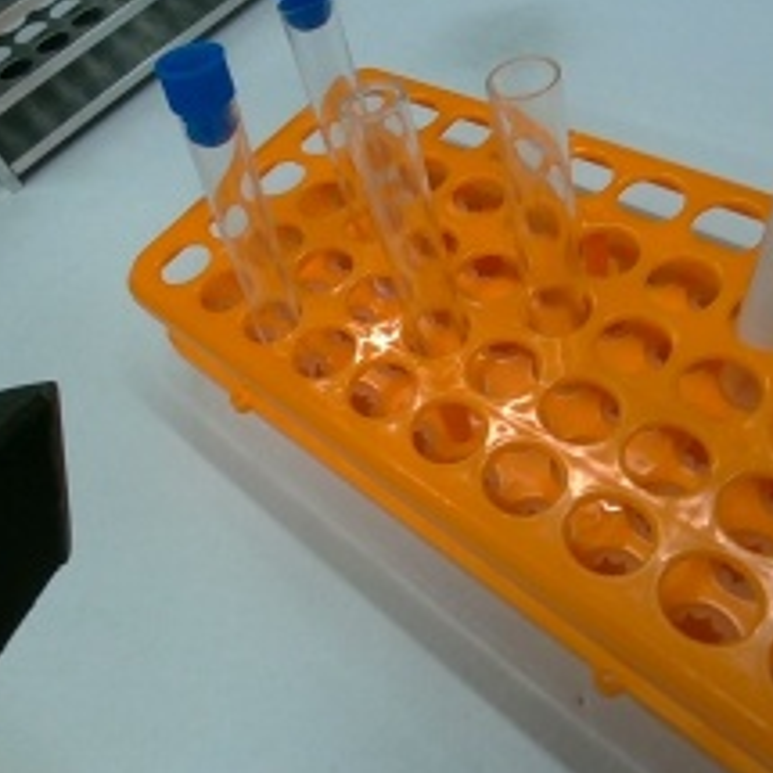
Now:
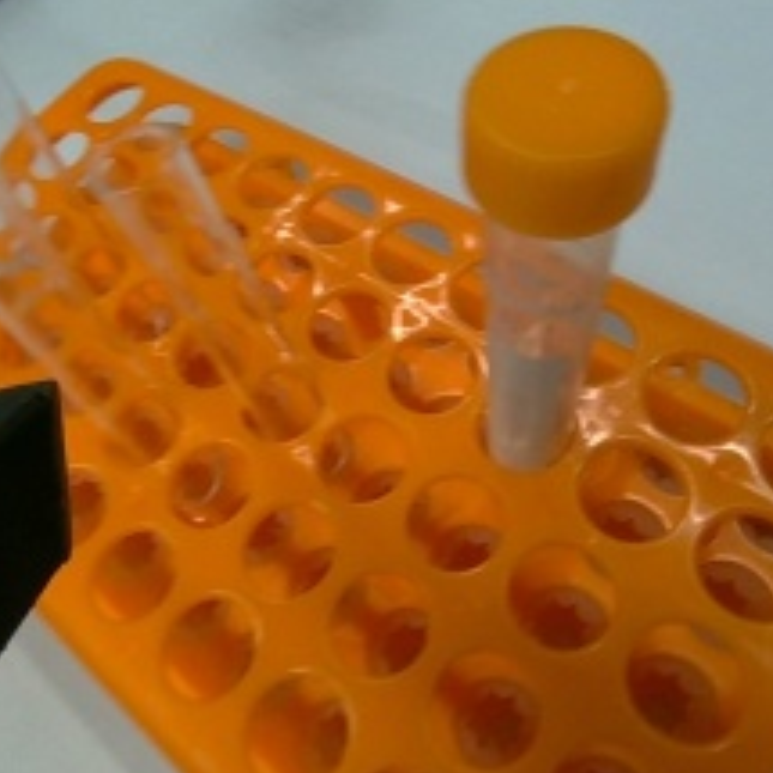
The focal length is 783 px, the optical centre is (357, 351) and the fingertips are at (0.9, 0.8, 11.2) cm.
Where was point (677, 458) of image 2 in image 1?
out of view
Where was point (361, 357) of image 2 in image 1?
[619, 276]
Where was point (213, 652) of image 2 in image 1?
[525, 485]
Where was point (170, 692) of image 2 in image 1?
[490, 513]
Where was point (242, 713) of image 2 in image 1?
[557, 524]
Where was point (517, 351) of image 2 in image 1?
out of view
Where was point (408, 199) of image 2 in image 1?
[638, 164]
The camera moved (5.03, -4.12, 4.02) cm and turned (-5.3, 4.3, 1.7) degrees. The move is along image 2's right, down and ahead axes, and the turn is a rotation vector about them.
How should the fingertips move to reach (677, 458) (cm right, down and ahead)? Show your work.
In image 1: out of view, so can't triangulate
Depth by eye ≈ 13.8 cm
Right of the camera = (x − centre x) × depth ÷ focal length = (677 − 357) × 13.8 ÷ 783 = 5.6 cm
Down from the camera = (y − centre y) × depth ÷ focal length = (458 − 351) × 13.8 ÷ 783 = 1.9 cm
From the fingertips = (right, down, depth) − fingertips = (5.6, 1.9, 13.8) − (0.9, 0.8, 11.2) = (4.7, 1.1, 2.6) cm
Would closing now pinch that exact spot? no
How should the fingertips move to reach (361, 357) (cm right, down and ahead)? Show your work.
In image 1: (619, 276)
Lens distortion: small
Without the rotation = (619, 276) rotated by (5.3, -4.3, -1.7) degrees = (555, 198)
Parallax in x = 555 − 361 = 194 px
Pixels from centre = 555 − 357 = 198 px
Depth = (focal length × move right − pixels from centre × move ahead) ÷ parallax = (783 × 5.03 − 198 × 4.02) ÷ 194 = (3938.49 − 795.96) ÷ 194 = 3142.53 ÷ 194 = 16.2 cm
Right of the camera = (x − centre x) × depth ÷ focal length = (361 − 357) × 16.2 ÷ 783 = 0.1 cm
Down from the camera = (y − centre y) × depth ÷ focal length = (357 − 351) × 16.2 ÷ 783 = 0.1 cm
From the fingertips = (right, down, depth) − fingertips = (0.1, 0.1, 16.2) − (0.9, 0.8, 11.2) = (-0.8, -0.7, 5.0) cm
Would closing now pinch that exact spot? no
